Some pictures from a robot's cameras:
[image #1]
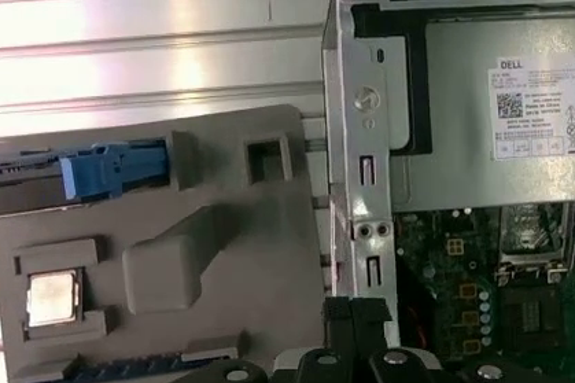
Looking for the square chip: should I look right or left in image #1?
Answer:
Right.
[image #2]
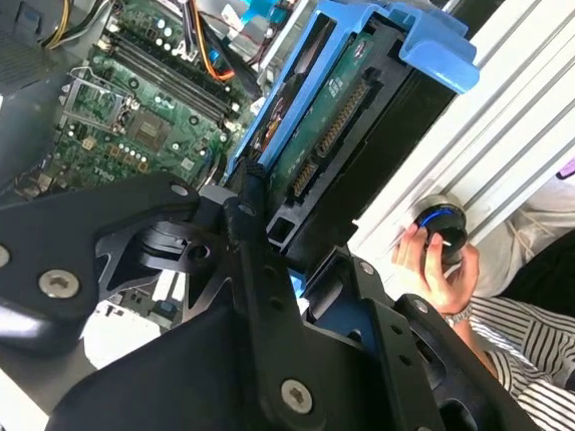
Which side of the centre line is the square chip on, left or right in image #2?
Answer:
Left.
